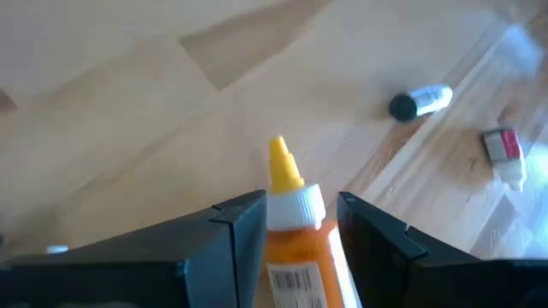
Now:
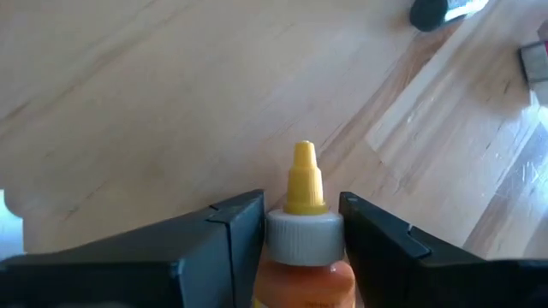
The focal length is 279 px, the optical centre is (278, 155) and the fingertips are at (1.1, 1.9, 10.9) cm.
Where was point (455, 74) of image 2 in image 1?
[427, 155]
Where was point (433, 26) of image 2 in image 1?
[408, 118]
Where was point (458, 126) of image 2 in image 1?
[431, 198]
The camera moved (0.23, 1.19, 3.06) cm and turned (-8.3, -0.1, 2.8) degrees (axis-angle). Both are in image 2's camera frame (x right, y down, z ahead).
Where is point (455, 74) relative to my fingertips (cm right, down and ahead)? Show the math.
Same point in image 1: (427, 155)
Lens distortion: small
Corrected for the turn = (427, 155) rotated by (8.3, 0.1, -2.8) degrees = (428, 107)
Shift in y = 107 - 74 = 33 px
Pixels from centre = 107 - 155 = -48 px
Depth = (focal length × move down - pixels from centre × move ahead) / shift = (279 × 1.19 - (-48) × 3.06) / 33 = (332.01 - (-146.88)) / 33 = 478.89 / 33 = 14.5 cm
Right of the camera = (x - centre x) × depth / focal length = (455 - 278) × 14.5 / 279 = 9.2 cm
Down from the camera = (y - centre y) × depth / focal length = (74 - 155) × 14.5 / 279 = -4.2 cm
From the fingertips = (right, down, depth) - fingertips = (9.2, -4.2, 14.5) - (1.1, 1.9, 10.9) = (8.1, -6.1, 3.6) cm
Between the fingers? no
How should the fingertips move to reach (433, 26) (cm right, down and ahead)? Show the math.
Same point in image 1: (408, 118)
Lens distortion: small
Corrected for the turn = (408, 118) rotated by (8.3, 0.1, -2.8) degrees = (410, 69)
Shift in y = 69 - 26 = 43 px
Pixels from centre = 69 - 155 = -86 px
Depth = (focal length × move down - pixels from centre × move ahead) / shift = (279 × 1.19 - (-86) × 3.06) / 43 = (332.01 - (-263.16)) / 43 = 595.17 / 43 = 13.8 cm
Right of the camera ≈ 7.8 cm
Down from the camera ≈ -6.5 cm
From the fingertips = (right, down, depth) - fingertips = (7.8, -6.5, 13.8) - (1.1, 1.9, 10.9) = (6.7, -8.4, 2.9) cm
Between the fingers? no
